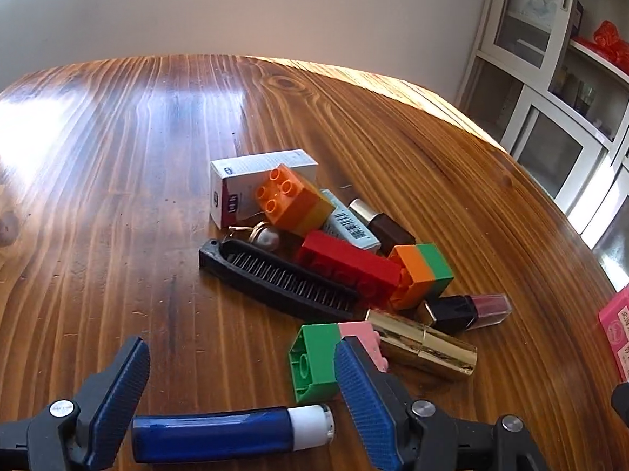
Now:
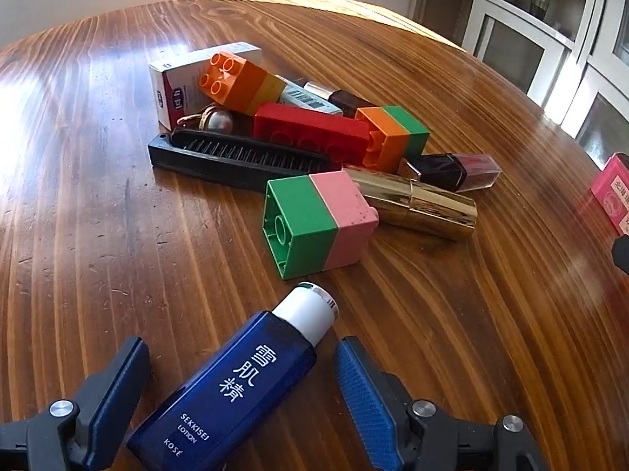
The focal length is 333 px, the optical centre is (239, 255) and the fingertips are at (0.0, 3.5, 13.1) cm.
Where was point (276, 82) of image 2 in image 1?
[325, 207]
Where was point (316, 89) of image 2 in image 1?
[360, 207]
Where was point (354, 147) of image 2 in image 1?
[384, 286]
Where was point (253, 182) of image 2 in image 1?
[288, 306]
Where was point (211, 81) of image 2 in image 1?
[267, 196]
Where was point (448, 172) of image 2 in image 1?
[462, 316]
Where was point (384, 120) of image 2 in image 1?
[415, 260]
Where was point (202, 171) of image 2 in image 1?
[244, 286]
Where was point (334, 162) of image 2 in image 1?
[363, 297]
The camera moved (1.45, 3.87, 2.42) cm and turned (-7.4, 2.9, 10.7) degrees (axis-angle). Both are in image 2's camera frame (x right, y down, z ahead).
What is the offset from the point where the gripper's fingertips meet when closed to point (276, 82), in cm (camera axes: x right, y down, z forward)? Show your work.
Same point in image 1: (325, 207)
Lens distortion: too large to triangulate
Depth: about 18.8 cm
Right of the camera: about 2.3 cm
Down from the camera: about -10.8 cm
Offset = (right, down, depth) - fingertips = (2.3, -10.8, 18.8) - (0.0, 3.5, 13.1) = (2.3, -14.3, 5.7) cm
Between the fingers? no
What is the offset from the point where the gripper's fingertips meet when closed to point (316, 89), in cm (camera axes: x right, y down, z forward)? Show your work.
Same point in image 1: (360, 207)
Lens distortion: too large to triangulate
Depth: about 22.0 cm
Right of the camera: about 5.7 cm
Down from the camera: about -12.3 cm
Offset = (right, down, depth) - fingertips = (5.7, -12.3, 22.0) - (0.0, 3.5, 13.1) = (5.7, -15.8, 8.9) cm
Between the fingers? no
